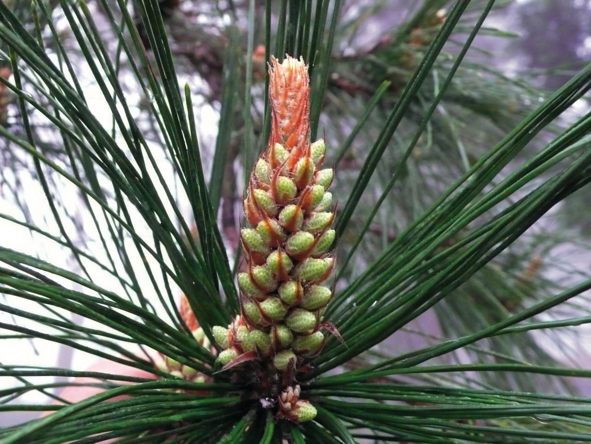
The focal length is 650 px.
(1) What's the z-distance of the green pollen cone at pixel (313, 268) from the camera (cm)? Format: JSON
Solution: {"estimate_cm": 13.4}
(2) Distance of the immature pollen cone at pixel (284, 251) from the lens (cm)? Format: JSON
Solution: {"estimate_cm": 13.3}
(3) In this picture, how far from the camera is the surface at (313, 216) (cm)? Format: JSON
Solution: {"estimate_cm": 13.5}
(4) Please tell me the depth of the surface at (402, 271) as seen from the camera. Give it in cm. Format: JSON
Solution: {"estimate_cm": 14.0}
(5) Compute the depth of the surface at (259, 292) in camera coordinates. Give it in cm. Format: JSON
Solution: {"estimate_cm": 13.6}
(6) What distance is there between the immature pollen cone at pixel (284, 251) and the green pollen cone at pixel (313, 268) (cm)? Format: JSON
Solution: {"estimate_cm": 0.7}
